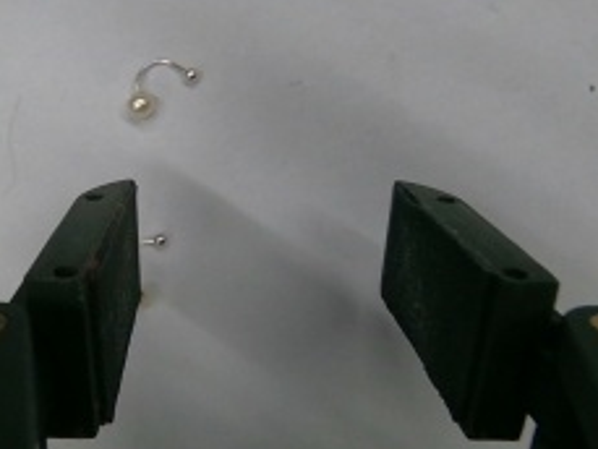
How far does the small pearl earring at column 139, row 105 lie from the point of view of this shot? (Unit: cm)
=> approx. 11.9 cm
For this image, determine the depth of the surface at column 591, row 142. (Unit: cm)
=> approx. 13.1 cm
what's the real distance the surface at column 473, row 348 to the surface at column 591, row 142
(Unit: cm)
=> approx. 7.5 cm
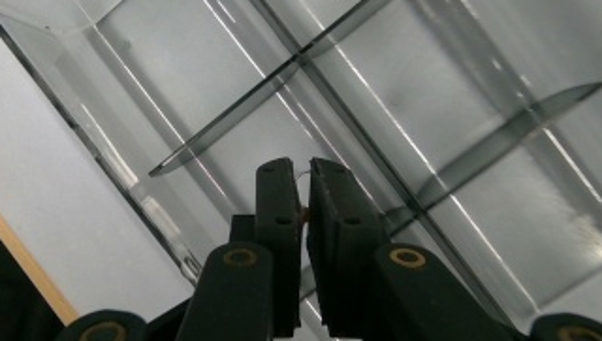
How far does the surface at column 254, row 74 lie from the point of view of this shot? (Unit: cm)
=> approx. 14.2 cm
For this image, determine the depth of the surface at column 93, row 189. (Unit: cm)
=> approx. 14.7 cm
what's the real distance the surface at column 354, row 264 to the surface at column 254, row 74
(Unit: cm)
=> approx. 8.8 cm
